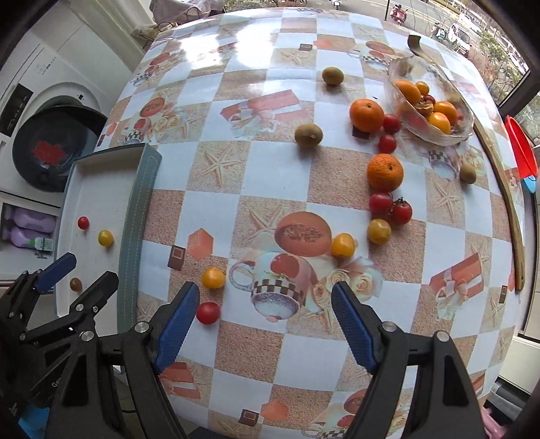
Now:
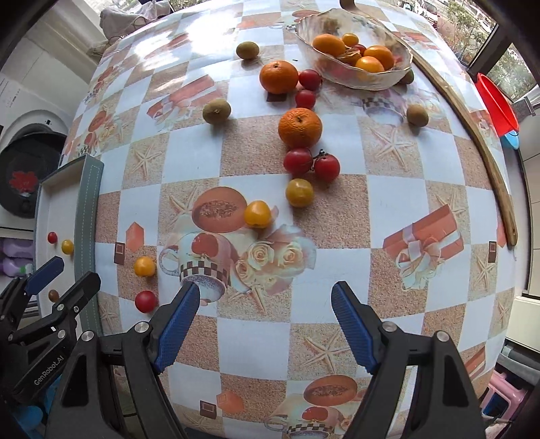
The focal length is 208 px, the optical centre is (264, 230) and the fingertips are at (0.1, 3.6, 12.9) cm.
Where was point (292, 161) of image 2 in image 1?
[378, 203]
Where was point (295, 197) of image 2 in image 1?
[378, 236]
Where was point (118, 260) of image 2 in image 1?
[174, 265]
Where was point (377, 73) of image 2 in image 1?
[448, 135]
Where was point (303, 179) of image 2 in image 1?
[384, 220]
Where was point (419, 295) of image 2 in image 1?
[446, 325]
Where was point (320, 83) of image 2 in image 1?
[399, 129]
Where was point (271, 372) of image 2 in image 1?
[321, 384]
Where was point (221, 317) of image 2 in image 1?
[289, 334]
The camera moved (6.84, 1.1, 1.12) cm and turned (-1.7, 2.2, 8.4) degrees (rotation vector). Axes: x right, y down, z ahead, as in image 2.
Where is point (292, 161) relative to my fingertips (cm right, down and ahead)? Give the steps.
Same point in image 1: (378, 203)
Lens distortion: too large to triangulate
Depth ~ 15.5 cm
Right of the camera ~ 2.1 cm
Down from the camera ~ -5.4 cm
Offset = (right, down, depth) - fingertips = (2.1, -5.4, 15.5) - (0.1, 3.6, 12.9) = (2.0, -9.0, 2.6) cm
Between the fingers? no
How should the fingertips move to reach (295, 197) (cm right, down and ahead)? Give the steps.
Same point in image 1: (378, 236)
Lens distortion: too large to triangulate
Depth ~ 15.3 cm
Right of the camera = (x - centre x) * depth / focal length = (295 - 264) * 15.3 / 208 = 2.3 cm
Down from the camera = (y - centre y) * depth / focal length = (197 - 230) * 15.3 / 208 = -2.4 cm
Offset = (right, down, depth) - fingertips = (2.3, -2.4, 15.3) - (0.1, 3.6, 12.9) = (2.2, -6.0, 2.4) cm
Between the fingers? no
